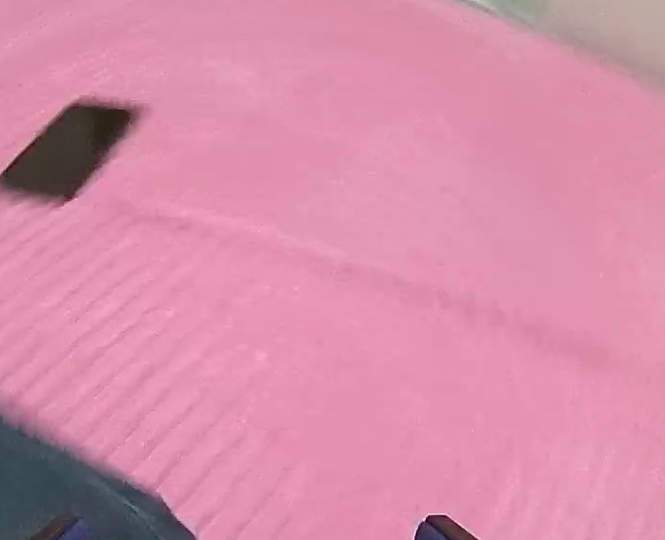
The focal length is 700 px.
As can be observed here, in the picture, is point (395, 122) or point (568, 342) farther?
point (395, 122)

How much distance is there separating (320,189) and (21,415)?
312mm

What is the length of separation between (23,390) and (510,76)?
70.2 centimetres

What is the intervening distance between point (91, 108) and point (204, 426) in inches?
14.91

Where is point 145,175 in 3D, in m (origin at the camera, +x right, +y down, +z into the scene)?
(-0.152, -0.080, 0.567)

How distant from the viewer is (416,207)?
0.598 metres

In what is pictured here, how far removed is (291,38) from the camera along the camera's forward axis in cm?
82.2

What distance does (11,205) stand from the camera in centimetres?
51.5

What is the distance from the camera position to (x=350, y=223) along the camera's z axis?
56.2 cm

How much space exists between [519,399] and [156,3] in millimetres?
682

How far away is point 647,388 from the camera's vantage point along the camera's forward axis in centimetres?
49.0

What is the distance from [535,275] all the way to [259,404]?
0.869 ft

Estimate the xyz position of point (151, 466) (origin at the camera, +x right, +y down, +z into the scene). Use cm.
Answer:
(-9.9, 10.8, 37.0)

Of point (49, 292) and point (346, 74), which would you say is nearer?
point (49, 292)

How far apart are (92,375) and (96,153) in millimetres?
247

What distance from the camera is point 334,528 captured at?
0.362 m

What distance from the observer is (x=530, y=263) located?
0.569 m

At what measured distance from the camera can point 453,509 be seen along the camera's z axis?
38.3 cm

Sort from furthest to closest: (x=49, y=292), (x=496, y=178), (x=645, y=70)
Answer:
1. (x=645, y=70)
2. (x=496, y=178)
3. (x=49, y=292)

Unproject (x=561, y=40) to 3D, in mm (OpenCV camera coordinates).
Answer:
(368, -368, 1045)

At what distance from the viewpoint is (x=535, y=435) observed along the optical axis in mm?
435

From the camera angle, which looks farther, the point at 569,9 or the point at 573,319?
the point at 569,9

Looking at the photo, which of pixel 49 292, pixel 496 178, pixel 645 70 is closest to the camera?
pixel 49 292
